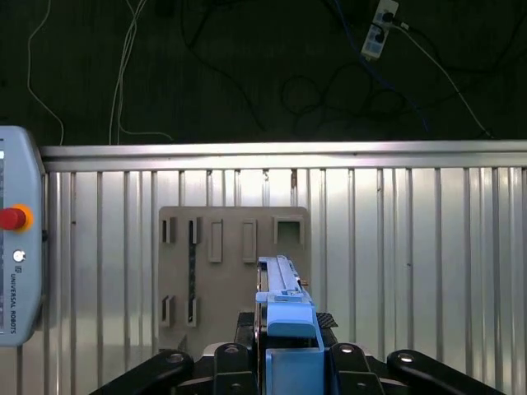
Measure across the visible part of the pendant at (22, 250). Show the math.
Physical size: about 29.0 cm
Opposite edges: (22, 128), (22, 345)
Apparent size = 345 - 128 = 217 px
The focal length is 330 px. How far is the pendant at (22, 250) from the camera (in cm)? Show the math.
Distance = focal length * physical size / apparent size = 330 * 29.0 / 217 = 44.1 cm
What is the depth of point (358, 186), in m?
0.456
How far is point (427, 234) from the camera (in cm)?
45.1
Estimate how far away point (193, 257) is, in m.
0.446
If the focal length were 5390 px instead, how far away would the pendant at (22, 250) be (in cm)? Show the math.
Distance = focal length * physical size / apparent size = 5390 * 29.0 / 217 = 720.3 cm
